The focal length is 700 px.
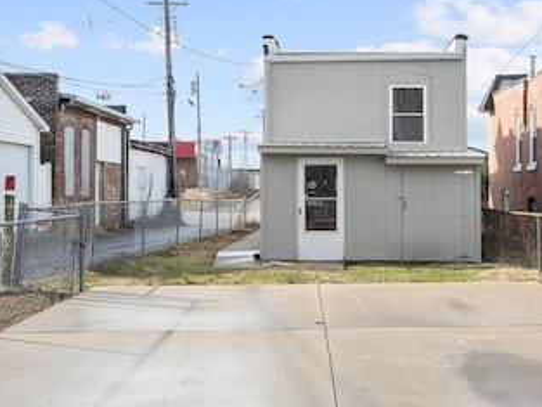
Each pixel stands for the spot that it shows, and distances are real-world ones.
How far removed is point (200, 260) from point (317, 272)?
3.53m

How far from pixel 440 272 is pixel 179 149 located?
180 feet

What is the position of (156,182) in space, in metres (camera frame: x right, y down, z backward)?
(-5.61, -1.01, -35.57)

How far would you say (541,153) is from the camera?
21.5m

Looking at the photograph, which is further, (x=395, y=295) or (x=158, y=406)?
(x=395, y=295)

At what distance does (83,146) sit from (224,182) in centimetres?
3368

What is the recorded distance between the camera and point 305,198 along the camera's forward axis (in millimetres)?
15022

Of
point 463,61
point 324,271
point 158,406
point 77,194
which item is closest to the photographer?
point 158,406

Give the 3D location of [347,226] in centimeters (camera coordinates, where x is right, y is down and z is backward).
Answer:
(163, 48, -1493)

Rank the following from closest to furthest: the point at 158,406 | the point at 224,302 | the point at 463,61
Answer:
the point at 158,406
the point at 224,302
the point at 463,61

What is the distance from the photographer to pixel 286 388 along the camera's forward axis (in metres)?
5.22

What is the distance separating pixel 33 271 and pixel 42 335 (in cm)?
295

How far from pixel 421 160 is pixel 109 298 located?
25.1ft

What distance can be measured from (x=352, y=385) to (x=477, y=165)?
34.6 feet

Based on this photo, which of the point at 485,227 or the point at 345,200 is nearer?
the point at 345,200

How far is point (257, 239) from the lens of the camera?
22.2 metres

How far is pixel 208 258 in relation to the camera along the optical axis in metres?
15.9

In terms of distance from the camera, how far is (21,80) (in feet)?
75.3

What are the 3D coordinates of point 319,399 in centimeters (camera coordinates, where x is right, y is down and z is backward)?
(35, 139, -494)

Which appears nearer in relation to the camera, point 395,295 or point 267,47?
point 395,295

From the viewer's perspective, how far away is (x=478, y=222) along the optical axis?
14.8m

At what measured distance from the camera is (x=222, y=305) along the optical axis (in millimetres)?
8970

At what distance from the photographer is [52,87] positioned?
74.8ft
